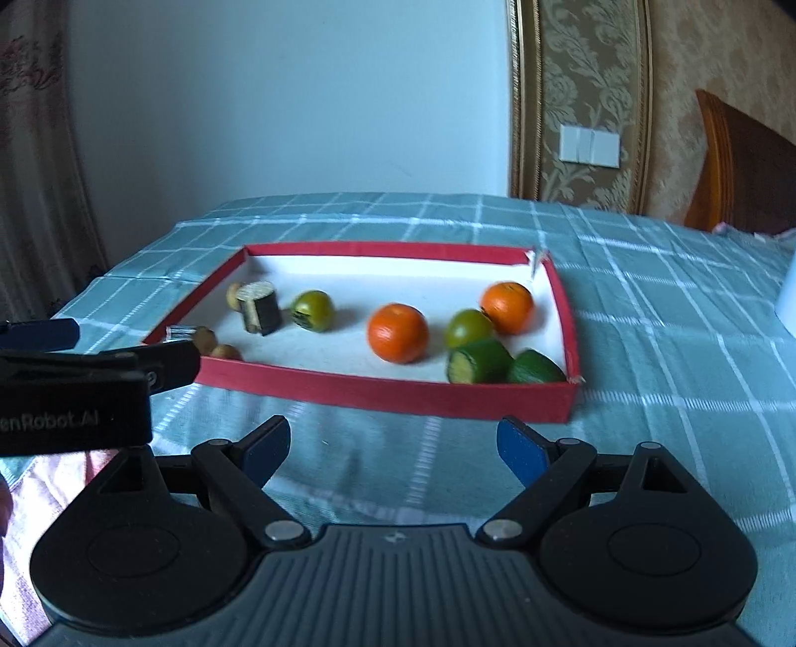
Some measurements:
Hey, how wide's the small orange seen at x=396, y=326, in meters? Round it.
0.04 meters
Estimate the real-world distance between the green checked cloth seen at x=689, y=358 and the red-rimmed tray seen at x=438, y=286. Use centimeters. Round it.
25 centimeters
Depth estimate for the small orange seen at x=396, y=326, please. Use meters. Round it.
0.25 meters
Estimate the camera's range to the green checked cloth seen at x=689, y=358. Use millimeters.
249 millimeters
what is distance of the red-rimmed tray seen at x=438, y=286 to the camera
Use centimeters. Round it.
35 centimeters
